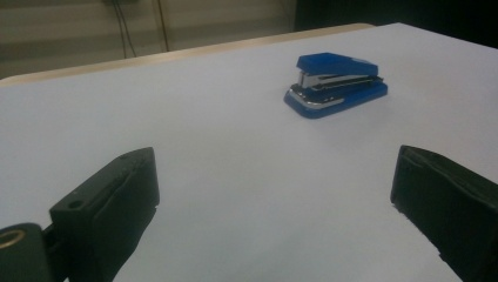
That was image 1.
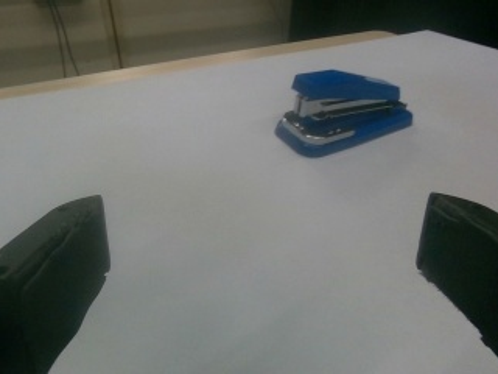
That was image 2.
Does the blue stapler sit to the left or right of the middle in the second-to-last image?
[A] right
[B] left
A
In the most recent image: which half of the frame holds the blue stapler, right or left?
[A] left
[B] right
B
